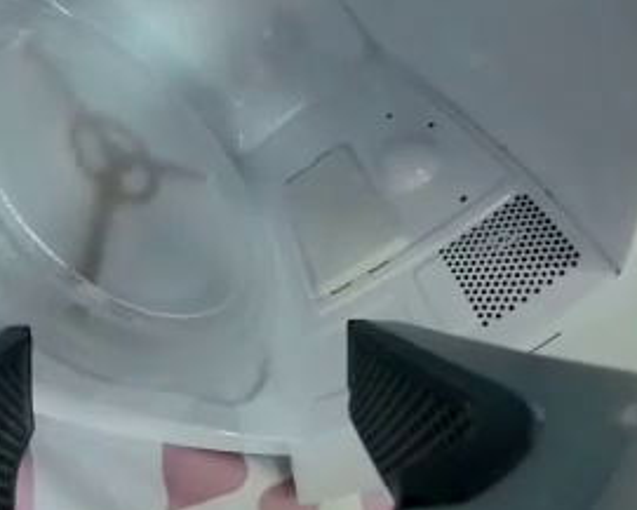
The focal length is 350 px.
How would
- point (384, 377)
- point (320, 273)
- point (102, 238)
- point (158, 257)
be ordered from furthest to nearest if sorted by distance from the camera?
point (320, 273), point (158, 257), point (102, 238), point (384, 377)

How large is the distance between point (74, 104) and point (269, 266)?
167 millimetres

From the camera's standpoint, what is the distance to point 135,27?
0.721 ft

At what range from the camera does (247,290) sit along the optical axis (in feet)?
0.732

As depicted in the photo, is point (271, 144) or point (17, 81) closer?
point (17, 81)

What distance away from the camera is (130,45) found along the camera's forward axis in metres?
0.227

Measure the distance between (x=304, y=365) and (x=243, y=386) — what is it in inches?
1.67

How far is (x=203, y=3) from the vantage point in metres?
0.227

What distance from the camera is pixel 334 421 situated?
0.626 feet

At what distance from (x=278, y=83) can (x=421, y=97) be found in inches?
5.18

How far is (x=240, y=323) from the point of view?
204 mm

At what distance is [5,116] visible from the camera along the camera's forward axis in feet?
0.367

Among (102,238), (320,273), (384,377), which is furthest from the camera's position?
(320,273)

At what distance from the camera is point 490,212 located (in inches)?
7.85

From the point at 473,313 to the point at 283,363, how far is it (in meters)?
0.102

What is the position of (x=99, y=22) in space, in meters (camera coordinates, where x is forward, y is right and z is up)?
(0.201, -0.163, 0.180)

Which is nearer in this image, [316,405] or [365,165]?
[316,405]

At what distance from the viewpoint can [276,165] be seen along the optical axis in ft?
1.036

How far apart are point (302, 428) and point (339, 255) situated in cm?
10.5

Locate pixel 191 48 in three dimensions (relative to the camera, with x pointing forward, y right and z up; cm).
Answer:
(25.3, -10.0, 17.4)

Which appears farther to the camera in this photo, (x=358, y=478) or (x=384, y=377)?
(x=358, y=478)

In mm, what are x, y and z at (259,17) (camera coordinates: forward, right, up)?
(250, -38, 194)

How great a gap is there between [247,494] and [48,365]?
0.515ft
